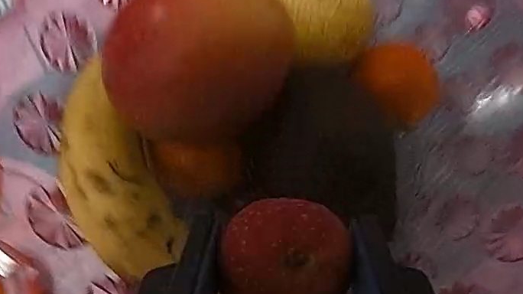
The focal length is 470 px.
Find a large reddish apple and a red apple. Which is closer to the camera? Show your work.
Large reddish apple: at (197, 60), depth ≈ 14.3 cm
Red apple: at (285, 261), depth ≈ 10.1 cm
Compare the depths: 10.1 < 14.3
Closer to the camera: red apple
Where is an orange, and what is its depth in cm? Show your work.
Location: (397, 72)
Endpoints: (373, 45), (430, 113)
Apparent size = √((430 − 373)² + (113 − 45)²) = 89 px
True size ≈ 4.0 cm
Distance from the camera = focal length × true size / apparent size = 470 × 4.0 / 89 = 21.1 cm
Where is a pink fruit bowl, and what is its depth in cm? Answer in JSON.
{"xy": [511, 206], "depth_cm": 18.3}
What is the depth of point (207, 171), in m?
0.184
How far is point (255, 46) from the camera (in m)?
0.153
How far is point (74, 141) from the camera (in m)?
0.162
